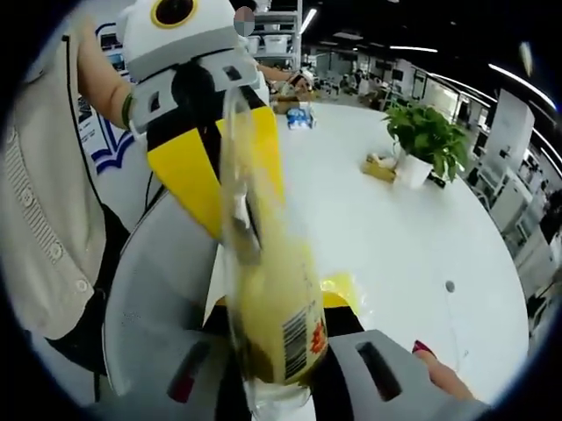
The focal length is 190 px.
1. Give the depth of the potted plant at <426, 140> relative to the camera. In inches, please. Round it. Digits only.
17
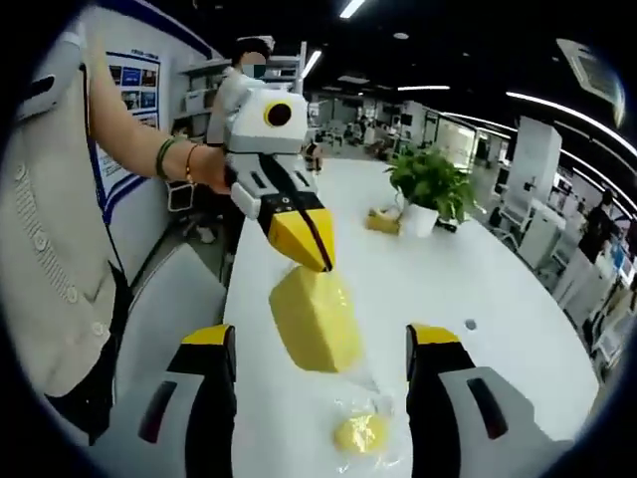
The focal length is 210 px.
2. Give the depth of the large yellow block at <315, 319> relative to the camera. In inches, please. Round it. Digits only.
6
